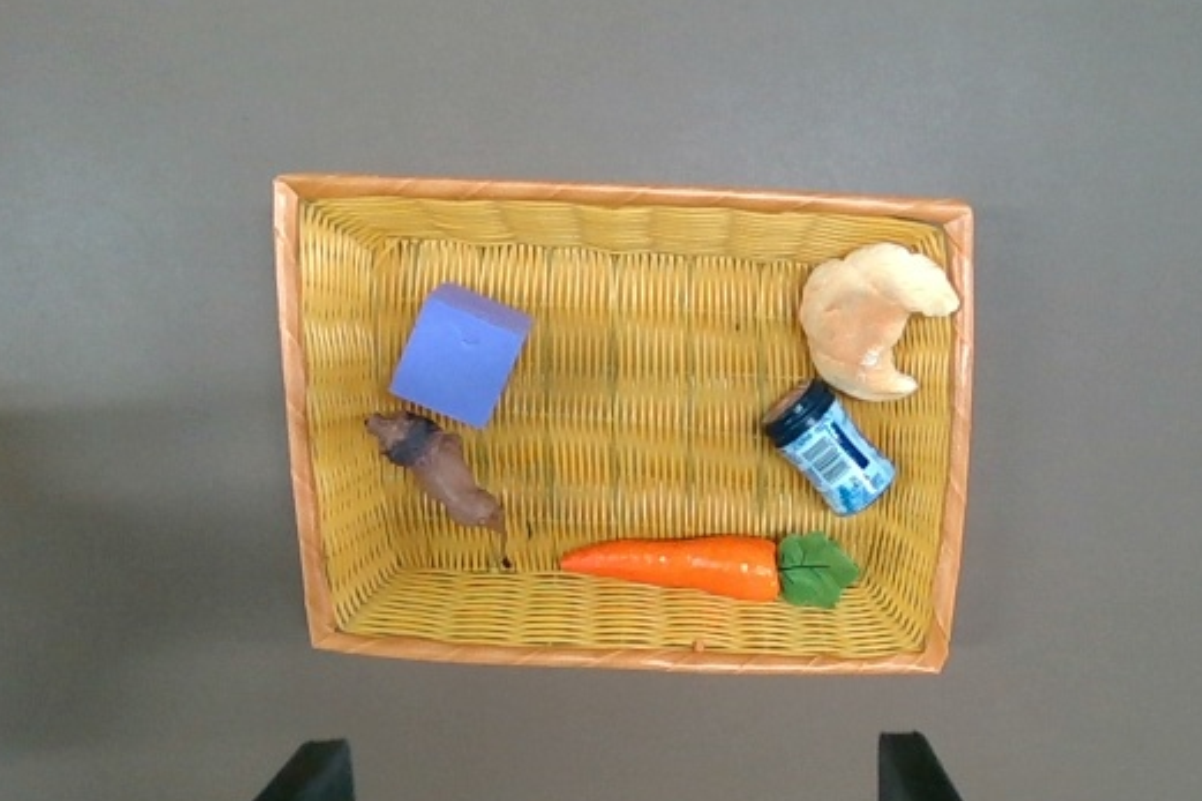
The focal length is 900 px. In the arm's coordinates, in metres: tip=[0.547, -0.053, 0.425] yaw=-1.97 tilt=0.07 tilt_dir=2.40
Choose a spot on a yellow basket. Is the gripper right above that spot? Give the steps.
Yellow basket: pixel (660, 294)
Going straight down, the gripper lands at: (669, 400)
Gap right in the image ≈ -0.004 m
Gap up in the image ≈ 0.068 m
Image right, in the arm's axes = (cos(yaw), sin(yaw)) = (cos(-1.97), sin(-1.97)) = (-0.389, -0.921)
Image up, in the arm's axes = (-sin(yaw), cos(yaw)) = (0.921, -0.389)
Move = gap right × image right + gap up × image up = -0.004 × (-0.389, -0.921) + 0.068 × (0.921, -0.389) = (0.064, -0.023) m
New position = tip + move = (0.547, -0.053) + (0.064, -0.023) = (0.611, -0.076) m
Distance to move = √(0.064² + (-0.023)²) = 0.068 m
Lined up (within 0.02 m)? 0.068 ≥ 0.02, so no
